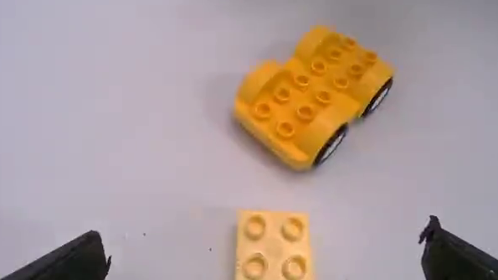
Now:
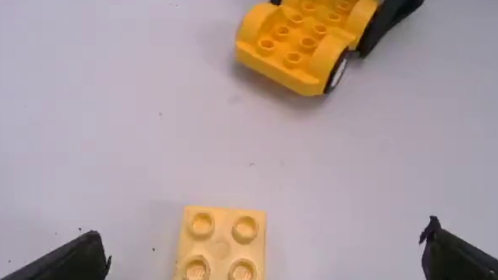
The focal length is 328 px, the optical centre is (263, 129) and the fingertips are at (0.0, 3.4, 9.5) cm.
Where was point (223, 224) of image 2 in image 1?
[273, 225]
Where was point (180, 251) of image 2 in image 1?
[240, 250]
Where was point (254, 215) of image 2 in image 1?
[299, 217]
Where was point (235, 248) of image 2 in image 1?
[286, 246]
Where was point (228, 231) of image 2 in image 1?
[278, 232]
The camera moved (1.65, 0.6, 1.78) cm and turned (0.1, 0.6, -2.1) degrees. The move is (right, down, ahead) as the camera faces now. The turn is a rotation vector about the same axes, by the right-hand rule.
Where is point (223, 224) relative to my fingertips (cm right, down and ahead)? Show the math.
In image 1: (273, 225)
Lens distortion: small
Without the rotation = (273, 225) rotated by (-0.1, -0.6, 2.1) degrees = (266, 226)
Parallax in x = 266 - 223 = 43 px
Pixels from centre = 266 - 263 = 3 px
Depth = (focal length × move right - pixels from centre × move ahead) / parallax = (328 × 1.65 - 3 × 1.78) / 43 = (541.2 - 5.34) / 43 = 535.86 / 43 = 12.5 cm
Right of the camera = (x - centre x) × depth / focal length = (223 - 263) × 12.5 / 328 = -1.5 cm
Down from the camera = (y - centre y) × depth / focal length = (224 - 129) × 12.5 / 328 = 3.6 cm
Offset = (right, down, depth) - fingertips = (-1.5, 3.6, 12.5) - (0.0, 3.4, 9.5) = (-1.5, 0.2, 3.0) cm
Would closing now pinch that exact spot? no
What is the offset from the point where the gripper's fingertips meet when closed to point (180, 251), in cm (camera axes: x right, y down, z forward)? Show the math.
In image 1: (240, 250)
Lens distortion: small
Without the rotation = (240, 250) rotated by (-0.1, -0.6, 2.1) degrees = (232, 250)
Parallax in x = 232 - 180 = 52 px
Pixels from centre = 232 - 263 = -31 px
Depth = (focal length × move right - pixels from centre × move ahead) / parallax = (328 × 1.65 - (-31) × 1.78) / 52 = (541.2 - (-55.18)) / 52 = 596.38 / 52 = 11.5 cm
Right of the camera = (x - centre x) × depth / focal length = (180 - 263) × 11.5 / 328 = -2.9 cm
Down from the camera = (y - centre y) × depth / focal length = (251 - 129) × 11.5 / 328 = 4.3 cm
Offset = (right, down, depth) - fingertips = (-2.9, 4.3, 11.5) - (0.0, 3.4, 9.5) = (-2.9, 0.9, 2.0) cm
Would closing now pinch that exact spot? maybe
